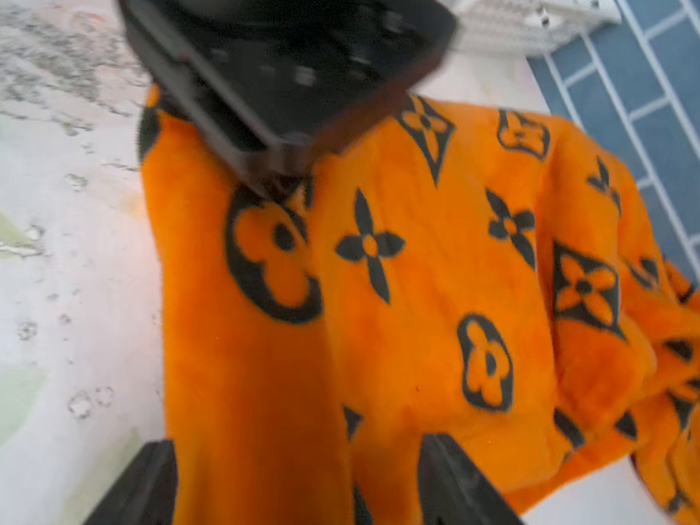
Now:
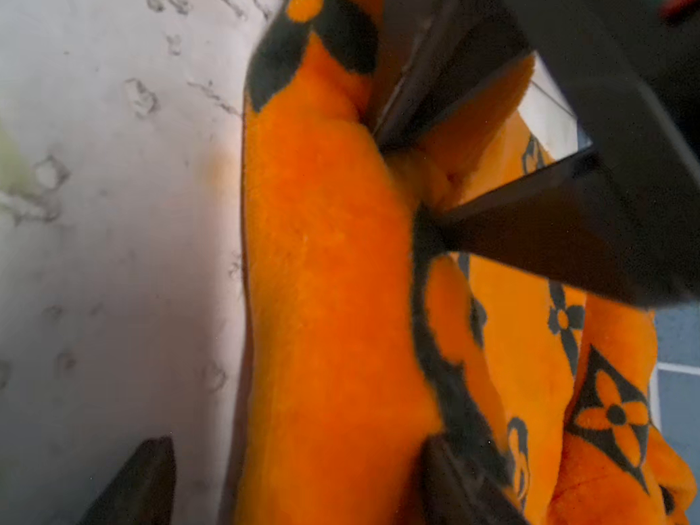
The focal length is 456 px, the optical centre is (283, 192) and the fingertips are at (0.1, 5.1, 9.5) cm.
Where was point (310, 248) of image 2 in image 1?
[175, 222]
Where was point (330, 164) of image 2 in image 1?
[179, 176]
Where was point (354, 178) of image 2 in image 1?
[192, 180]
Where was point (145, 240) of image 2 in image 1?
[96, 252]
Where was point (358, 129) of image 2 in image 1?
[200, 151]
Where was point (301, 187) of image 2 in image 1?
[166, 194]
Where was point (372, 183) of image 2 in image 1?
[204, 179]
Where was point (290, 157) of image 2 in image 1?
[159, 180]
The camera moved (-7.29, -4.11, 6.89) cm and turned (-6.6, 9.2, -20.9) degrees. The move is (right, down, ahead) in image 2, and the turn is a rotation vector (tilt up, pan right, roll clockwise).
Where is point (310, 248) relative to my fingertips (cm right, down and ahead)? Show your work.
Same point in image 1: (175, 222)
Lens distortion: small
With the camera's turn undone = (175, 222) rotated by (6.6, -9.2, 20.9) degrees = (101, 114)
Disparity in x = 101 - 310 = -209 px
Pixels from centre = 101 - 283 = -182 px
Depth = (focal length × move right - pixels from centre × move ahead) / disparity = (456 × (-7.29) - (-182) × 6.89) / (-209) = (-3324.24 - (-1253.98)) / (-209) = -2070.26 / (-209) = 9.9 cm
Right of the camera = (x - centre x) × depth / focal length = (310 - 283) × 9.9 / 456 = 0.6 cm
Down from the camera = (y - centre y) × depth / focal length = (248 - 192) × 9.9 / 456 = 1.2 cm
From the fingertips = (right, down, depth) - fingertips = (0.6, 1.2, 9.9) - (0.1, 5.1, 9.5) = (0.5, -3.9, 0.4) cm
If I closed now, would that point be between the fingertips? no
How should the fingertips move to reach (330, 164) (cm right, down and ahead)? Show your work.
Same point in image 1: (179, 176)
Lens distortion: small
With the camera's turn undone = (179, 176) rotated by (6.6, -9.2, 20.9) degrees = (121, 69)
Disparity in x = 121 - 330 = -209 px
Pixels from centre = 121 - 283 = -162 px
Depth = (focal length × move right - pixels from centre × move ahead) / disparity = (456 × (-7.29) - (-162) × 6.89) / (-209) = (-3324.24 - (-1116.18)) / (-209) = -2208.06 / (-209) = 10.6 cm
Right of the camera = (x - centre x) × depth / focal length = (330 - 283) × 10.6 / 456 = 1.1 cm
Down from the camera = (y - centre y) × depth / focal length = (164 - 192) × 10.6 / 456 = -0.7 cm
From the fingertips = (right, down, depth) - fingertips = (1.1, -0.7, 10.6) - (0.1, 5.1, 9.5) = (1.0, -5.8, 1.1) cm
If I closed now, would that point be between the fingertips? no
